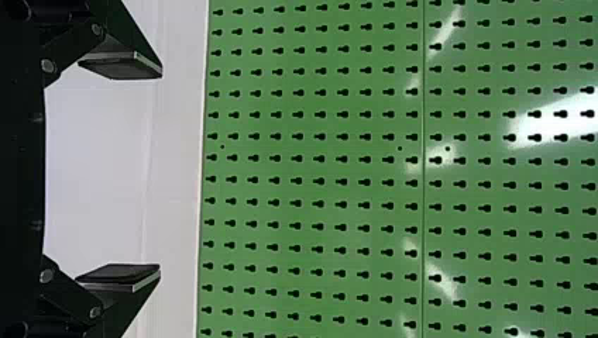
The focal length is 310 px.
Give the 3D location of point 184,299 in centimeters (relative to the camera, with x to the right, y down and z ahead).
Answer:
(-24.7, 27.1, 64.3)

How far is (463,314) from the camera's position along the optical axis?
62.1cm

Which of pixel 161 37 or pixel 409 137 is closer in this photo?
pixel 161 37

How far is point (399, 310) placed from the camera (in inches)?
25.06

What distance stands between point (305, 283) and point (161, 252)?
30.2cm

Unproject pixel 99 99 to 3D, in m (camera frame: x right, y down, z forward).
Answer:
(-0.269, -0.097, 0.404)

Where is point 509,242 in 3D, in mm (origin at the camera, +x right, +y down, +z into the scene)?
(429, 146, 618)

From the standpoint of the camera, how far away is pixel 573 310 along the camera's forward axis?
1.954ft

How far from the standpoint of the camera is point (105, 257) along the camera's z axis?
424 mm

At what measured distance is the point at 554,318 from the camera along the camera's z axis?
23.58 inches

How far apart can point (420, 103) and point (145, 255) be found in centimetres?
61.2

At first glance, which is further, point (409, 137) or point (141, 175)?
point (409, 137)

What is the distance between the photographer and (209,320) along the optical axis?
684 mm

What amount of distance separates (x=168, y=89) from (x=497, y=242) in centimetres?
71.9

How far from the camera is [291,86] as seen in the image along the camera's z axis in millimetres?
690

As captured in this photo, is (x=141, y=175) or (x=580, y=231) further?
(x=580, y=231)

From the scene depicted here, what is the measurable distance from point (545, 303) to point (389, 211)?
35.1 centimetres

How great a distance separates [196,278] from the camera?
68.6 cm

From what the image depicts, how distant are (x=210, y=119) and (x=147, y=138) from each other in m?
0.220

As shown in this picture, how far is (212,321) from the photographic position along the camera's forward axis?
2.241 ft

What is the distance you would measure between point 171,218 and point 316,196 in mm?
299
